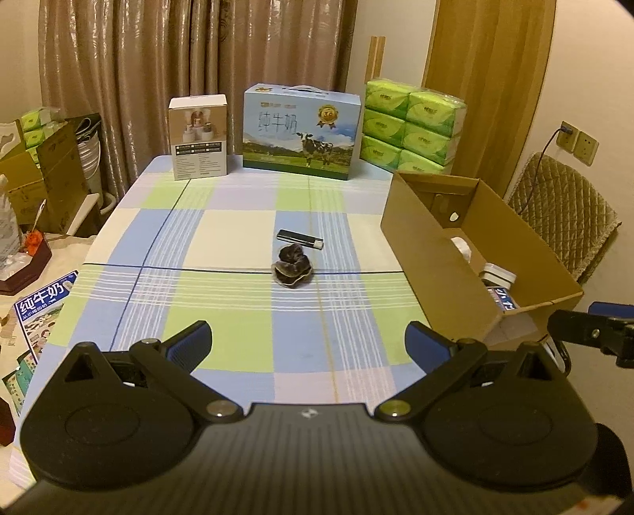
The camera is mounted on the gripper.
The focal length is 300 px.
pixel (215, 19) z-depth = 104.5cm.
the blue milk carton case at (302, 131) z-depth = 65.3cm.
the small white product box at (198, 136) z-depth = 59.5cm.
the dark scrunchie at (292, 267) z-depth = 43.3cm.
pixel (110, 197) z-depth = 143.3cm.
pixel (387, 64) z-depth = 88.6cm.
